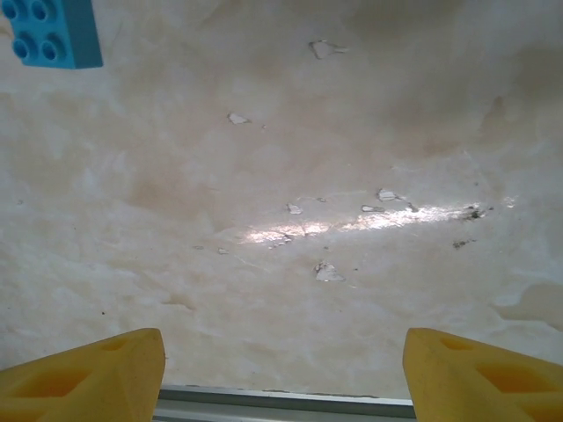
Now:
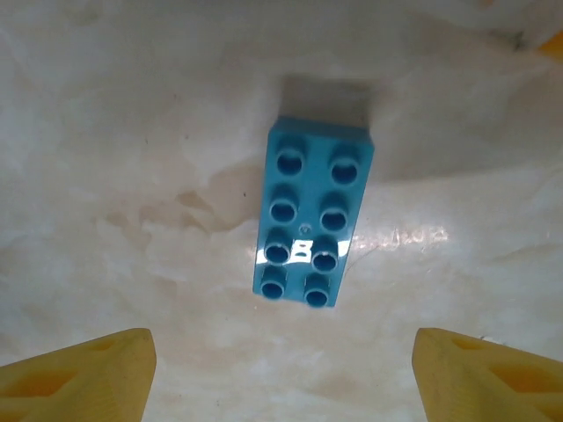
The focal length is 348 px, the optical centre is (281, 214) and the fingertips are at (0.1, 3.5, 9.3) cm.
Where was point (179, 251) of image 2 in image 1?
out of view
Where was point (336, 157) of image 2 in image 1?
out of view
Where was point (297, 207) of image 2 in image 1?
out of view
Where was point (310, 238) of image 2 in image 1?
out of view
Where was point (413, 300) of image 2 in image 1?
[164, 80]
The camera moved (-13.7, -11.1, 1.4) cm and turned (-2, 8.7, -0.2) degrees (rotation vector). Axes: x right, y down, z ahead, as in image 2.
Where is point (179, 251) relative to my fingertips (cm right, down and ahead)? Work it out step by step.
Same point in image 1: out of view, so can't triangulate
Estimated depth ≈ 15.1 cm
Right of the camera = (x - centre x) · depth / focal length = (179 - 281) · 15.1 / 348 = -4.4 cm
Down from the camera = (y - centre y) · depth / focal length = (251 - 214) · 15.1 / 348 = 1.6 cm
Offset = (right, down, depth) - fingertips = (-4.4, 1.6, 15.1) - (0.1, 3.5, 9.3) = (-4.5, -1.9, 5.8) cm
Would closing now pinch that exact spot? no
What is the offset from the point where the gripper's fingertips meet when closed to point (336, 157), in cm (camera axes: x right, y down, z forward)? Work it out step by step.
Same point in image 1: out of view, so can't triangulate
Estimated depth ≈ 10.0 cm
Right of the camera = (x - centre x) · depth / focal length = (336 - 281) · 10.0 / 348 = 1.6 cm
Down from the camera = (y - centre y) · depth / focal length = (157 - 214) · 10.0 / 348 = -1.6 cm
Offset = (right, down, depth) - fingertips = (1.6, -1.6, 10.0) - (0.1, 3.5, 9.3) = (1.5, -5.1, 0.7) cm
Would closing now pinch that exact spot? no
